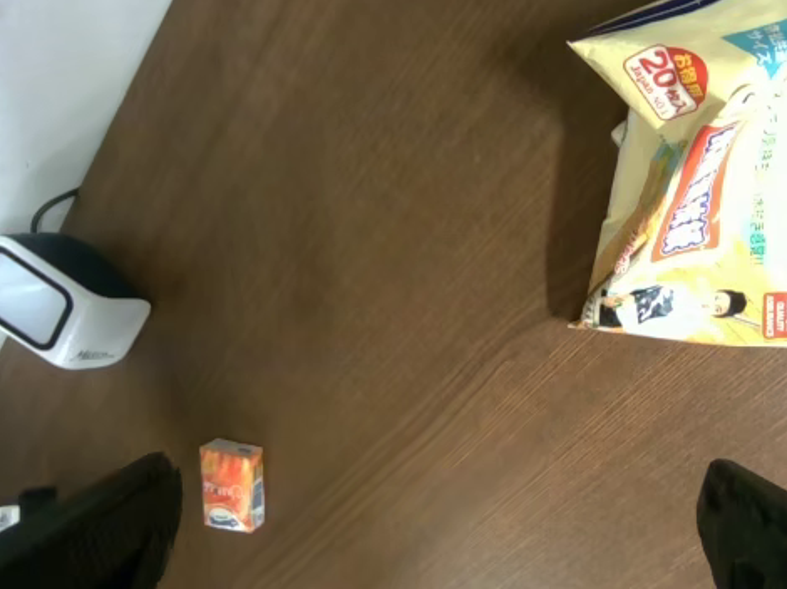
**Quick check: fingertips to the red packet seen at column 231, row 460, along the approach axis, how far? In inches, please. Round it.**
about 12 inches

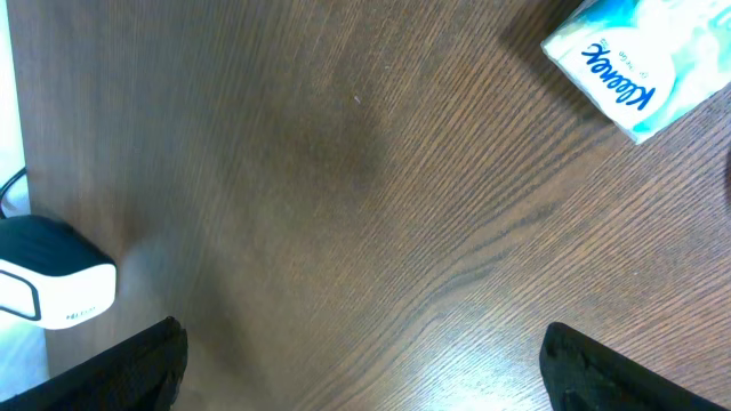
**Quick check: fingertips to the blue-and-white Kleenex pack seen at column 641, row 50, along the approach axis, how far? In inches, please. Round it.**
about 2 inches

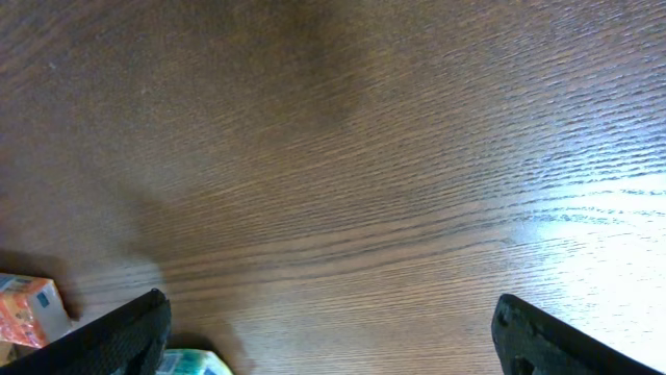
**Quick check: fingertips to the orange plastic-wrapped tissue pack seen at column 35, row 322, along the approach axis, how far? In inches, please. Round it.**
about 5 inches

